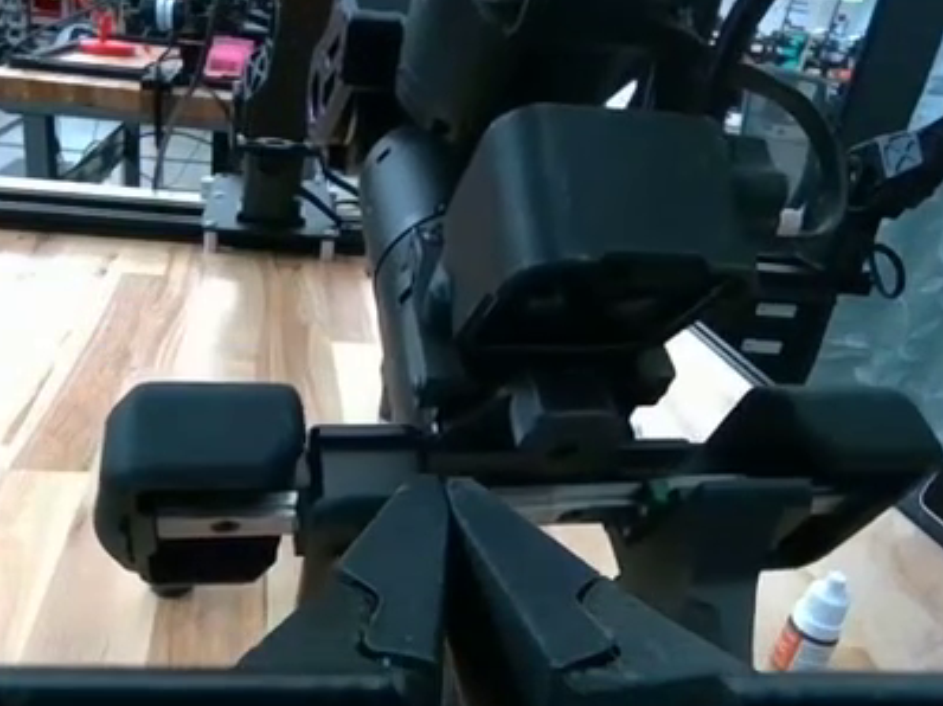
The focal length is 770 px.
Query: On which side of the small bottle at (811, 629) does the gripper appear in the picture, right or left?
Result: Left.
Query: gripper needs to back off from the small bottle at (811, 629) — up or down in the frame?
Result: Up.
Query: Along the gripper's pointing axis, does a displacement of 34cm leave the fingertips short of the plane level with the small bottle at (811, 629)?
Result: No.
